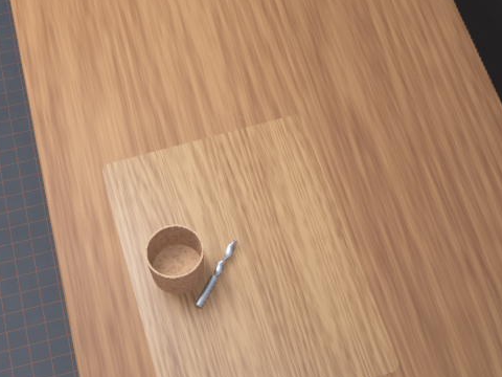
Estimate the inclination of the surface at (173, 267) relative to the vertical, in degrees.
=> 90
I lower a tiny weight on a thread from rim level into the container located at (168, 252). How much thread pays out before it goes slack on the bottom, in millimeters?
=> 40
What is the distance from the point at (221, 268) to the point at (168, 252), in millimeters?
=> 59
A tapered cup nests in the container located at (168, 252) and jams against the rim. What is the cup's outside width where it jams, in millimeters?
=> 57
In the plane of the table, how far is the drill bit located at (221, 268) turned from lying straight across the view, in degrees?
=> 63
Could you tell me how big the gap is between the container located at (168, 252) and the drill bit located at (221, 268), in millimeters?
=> 8
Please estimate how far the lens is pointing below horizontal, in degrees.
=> 61
